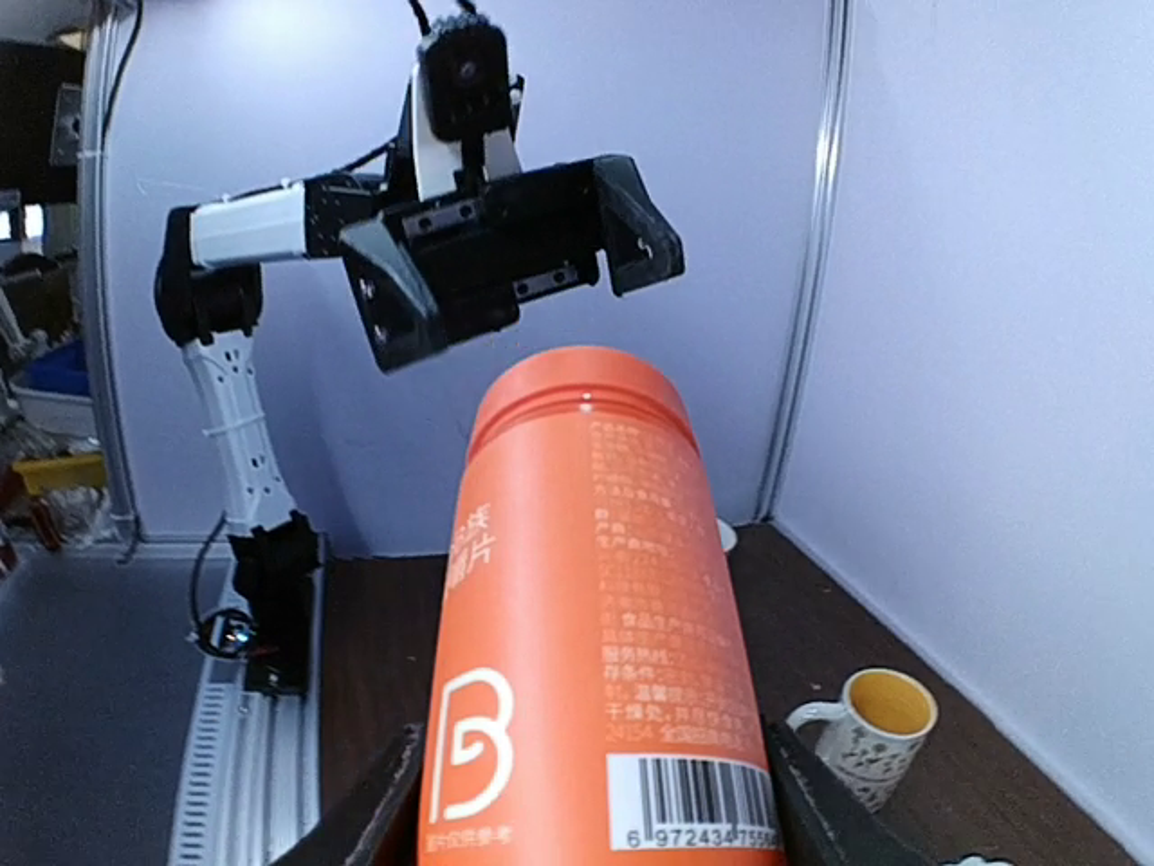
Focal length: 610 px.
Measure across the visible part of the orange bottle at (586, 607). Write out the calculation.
Actual span ≈ 4.5 cm
Endpoints: (444, 607), (734, 607)
Span in pixels = 734 - 444 = 290 px
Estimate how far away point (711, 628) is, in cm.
8.2
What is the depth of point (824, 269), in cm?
89.5
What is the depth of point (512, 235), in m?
0.272
